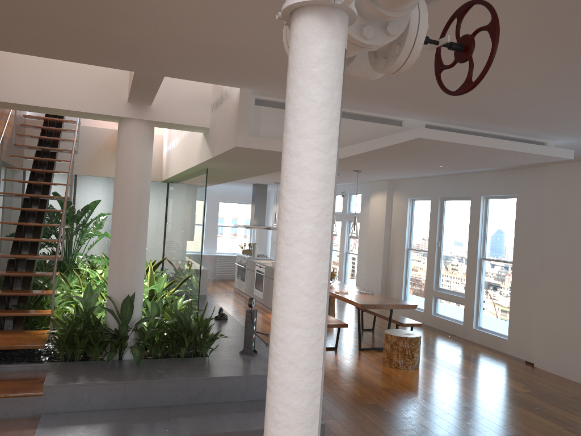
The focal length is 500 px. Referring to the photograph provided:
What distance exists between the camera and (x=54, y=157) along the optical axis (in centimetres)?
691

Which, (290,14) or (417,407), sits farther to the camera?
(417,407)

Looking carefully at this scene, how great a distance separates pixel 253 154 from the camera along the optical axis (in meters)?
4.21

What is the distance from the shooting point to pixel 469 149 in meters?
4.77

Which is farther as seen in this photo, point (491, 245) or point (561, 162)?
point (491, 245)

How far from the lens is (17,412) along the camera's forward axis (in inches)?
148

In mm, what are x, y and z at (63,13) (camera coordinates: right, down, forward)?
(-1148, -1033, 2548)

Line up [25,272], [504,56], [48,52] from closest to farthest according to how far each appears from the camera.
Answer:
[504,56] < [48,52] < [25,272]

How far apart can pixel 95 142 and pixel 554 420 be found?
7.59 meters

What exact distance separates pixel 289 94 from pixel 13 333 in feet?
15.5

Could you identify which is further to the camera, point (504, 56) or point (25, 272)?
point (25, 272)

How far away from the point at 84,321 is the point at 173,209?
3.55 m

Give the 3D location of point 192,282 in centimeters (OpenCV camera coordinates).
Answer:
(-119, 78, 606)

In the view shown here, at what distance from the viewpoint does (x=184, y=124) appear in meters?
4.75

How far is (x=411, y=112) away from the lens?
4.22m

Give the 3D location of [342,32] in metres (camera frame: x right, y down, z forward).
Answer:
(0.09, -0.33, 0.89)

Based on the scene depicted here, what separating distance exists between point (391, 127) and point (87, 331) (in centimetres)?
323

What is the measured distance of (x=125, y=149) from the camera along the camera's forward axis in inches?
182

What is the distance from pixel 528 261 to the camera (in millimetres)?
7093

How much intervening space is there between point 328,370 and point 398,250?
475cm

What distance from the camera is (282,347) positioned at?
0.88 meters

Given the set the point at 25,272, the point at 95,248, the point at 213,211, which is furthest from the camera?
the point at 213,211

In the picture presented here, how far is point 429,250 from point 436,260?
0.25 metres
